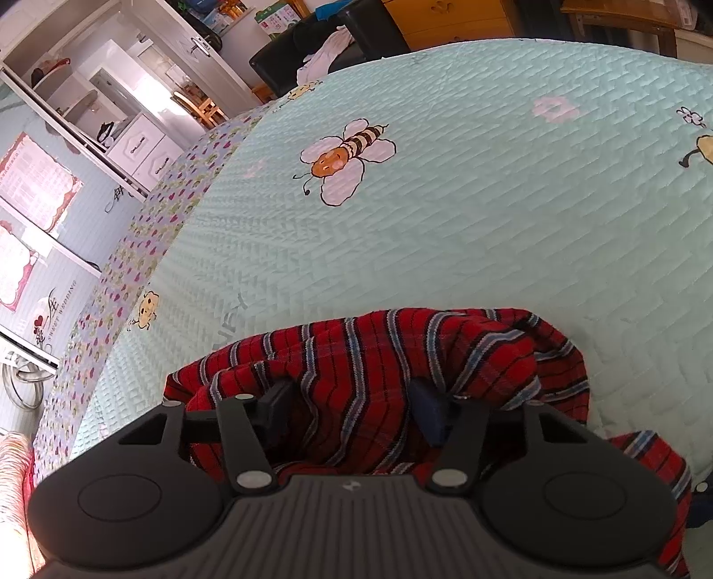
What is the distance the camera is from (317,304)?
29.7cm

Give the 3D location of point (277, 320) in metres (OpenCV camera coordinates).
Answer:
(-0.072, 0.014, 0.316)

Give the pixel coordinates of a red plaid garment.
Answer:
(401,356)

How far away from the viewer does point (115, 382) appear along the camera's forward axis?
49.0 cm

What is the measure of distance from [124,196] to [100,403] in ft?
5.475

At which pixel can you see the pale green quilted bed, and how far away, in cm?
(445, 232), 25.3 cm

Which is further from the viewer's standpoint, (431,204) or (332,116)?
(332,116)

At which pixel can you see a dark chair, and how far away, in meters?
(377,31), 0.853 meters

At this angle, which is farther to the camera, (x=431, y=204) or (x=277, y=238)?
(x=277, y=238)

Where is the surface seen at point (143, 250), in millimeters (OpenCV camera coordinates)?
(-552, -147, 744)

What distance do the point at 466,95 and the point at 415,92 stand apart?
88mm

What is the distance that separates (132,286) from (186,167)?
1.529 feet

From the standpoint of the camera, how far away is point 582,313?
0.167 meters

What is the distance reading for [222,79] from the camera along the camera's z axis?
1.791 metres

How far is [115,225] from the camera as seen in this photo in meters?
1.608

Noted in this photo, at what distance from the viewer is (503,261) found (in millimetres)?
214

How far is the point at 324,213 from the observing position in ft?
1.165

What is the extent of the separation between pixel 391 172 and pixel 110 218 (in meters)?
1.996

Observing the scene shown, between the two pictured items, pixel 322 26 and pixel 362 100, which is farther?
pixel 322 26

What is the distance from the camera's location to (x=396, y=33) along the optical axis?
0.891 m
